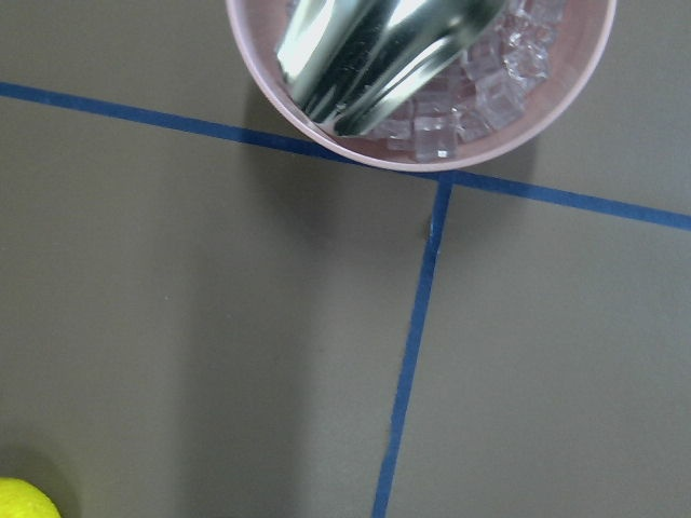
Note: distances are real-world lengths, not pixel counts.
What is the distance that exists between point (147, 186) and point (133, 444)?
0.188 meters

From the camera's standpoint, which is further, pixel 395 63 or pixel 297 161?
pixel 297 161

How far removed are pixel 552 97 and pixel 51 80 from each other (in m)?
0.339

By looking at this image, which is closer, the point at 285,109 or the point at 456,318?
the point at 285,109

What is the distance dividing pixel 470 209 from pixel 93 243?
27.2 cm

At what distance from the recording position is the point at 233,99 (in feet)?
1.169

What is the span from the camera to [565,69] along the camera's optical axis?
0.914ft

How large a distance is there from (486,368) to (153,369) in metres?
0.240

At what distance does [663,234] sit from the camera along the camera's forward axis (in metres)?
0.351

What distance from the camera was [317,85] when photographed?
0.959 ft

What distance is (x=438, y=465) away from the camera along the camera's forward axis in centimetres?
35.9

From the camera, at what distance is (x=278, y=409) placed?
36.1 centimetres

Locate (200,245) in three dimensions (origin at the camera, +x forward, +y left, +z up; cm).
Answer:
(36.0, 10.6, 0.9)

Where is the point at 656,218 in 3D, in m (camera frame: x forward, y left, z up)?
(0.352, -0.219, 0.027)

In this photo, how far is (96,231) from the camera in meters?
0.361

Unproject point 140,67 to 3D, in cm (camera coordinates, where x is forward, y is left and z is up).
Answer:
(35.7, 14.8, 13.6)

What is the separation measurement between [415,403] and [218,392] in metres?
0.142

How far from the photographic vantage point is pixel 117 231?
0.361m

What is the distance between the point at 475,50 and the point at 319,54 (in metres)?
0.095

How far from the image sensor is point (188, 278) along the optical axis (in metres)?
0.360
